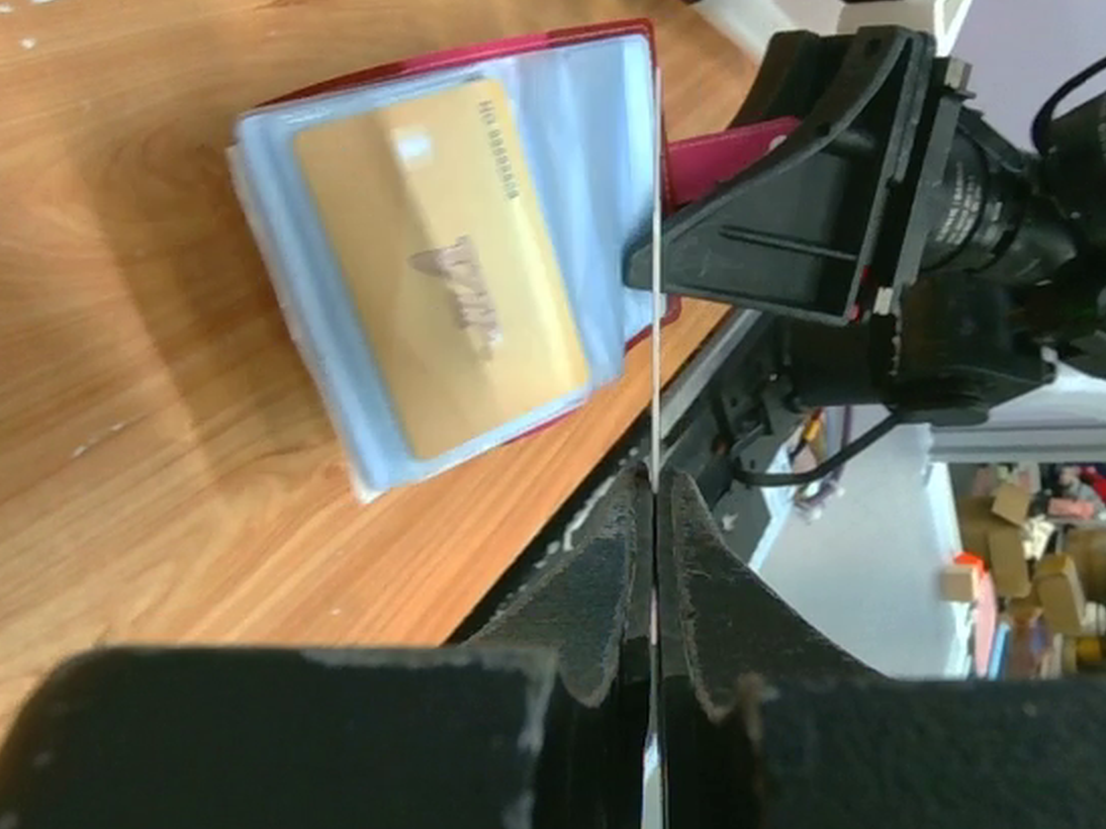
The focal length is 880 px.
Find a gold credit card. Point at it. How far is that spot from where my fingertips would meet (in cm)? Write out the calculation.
Where the fingertips would meet: pixel (656, 485), depth ≈ 14.9 cm
Gold credit card: pixel (413, 166), depth ≈ 20.3 cm
Forward = object depth - fingertip depth = 20.3 - 14.9 = 5.4 cm
Right of the fingertips ≈ -5.7 cm
Down from the fingertips ≈ -6.8 cm
Total distance = sqrt(forward^2 + right^2 + down^2) = sqrt(5.4^2 + (-5.7)^2 + (-6.8)^2) = 10.4 cm
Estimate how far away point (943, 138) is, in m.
0.289
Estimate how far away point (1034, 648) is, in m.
4.006
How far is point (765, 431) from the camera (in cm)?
50.0
